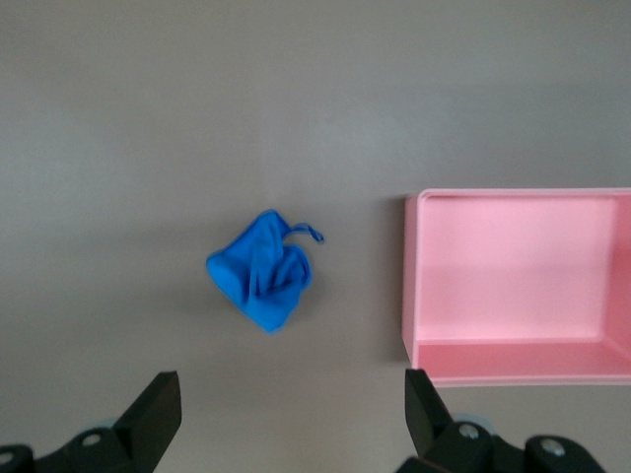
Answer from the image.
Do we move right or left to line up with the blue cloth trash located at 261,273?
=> Should be left.
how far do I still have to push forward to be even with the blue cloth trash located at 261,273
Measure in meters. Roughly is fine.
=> Still 0.34m.
